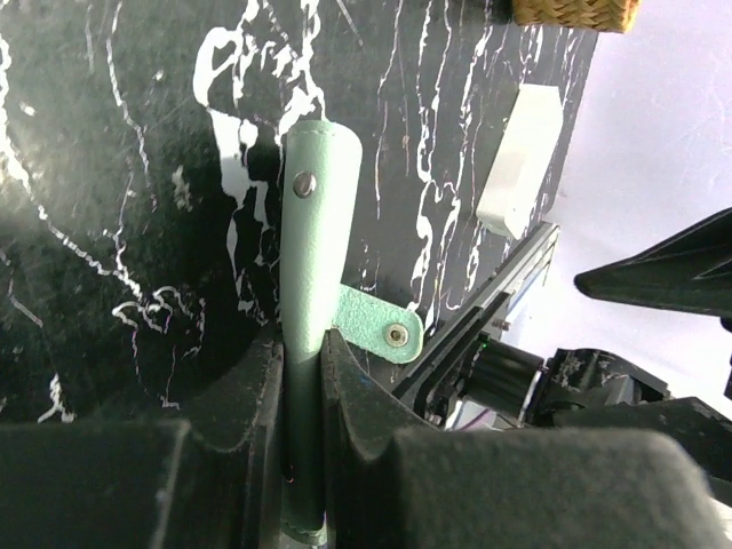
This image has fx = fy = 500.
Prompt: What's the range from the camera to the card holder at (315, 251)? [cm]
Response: Around 12 centimeters.

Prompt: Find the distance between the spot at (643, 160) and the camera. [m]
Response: Around 0.60 meters.

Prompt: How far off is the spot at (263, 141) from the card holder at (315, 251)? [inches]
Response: Around 2 inches.

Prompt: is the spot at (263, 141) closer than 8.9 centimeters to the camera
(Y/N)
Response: N.

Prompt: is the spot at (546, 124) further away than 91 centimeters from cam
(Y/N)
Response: N.

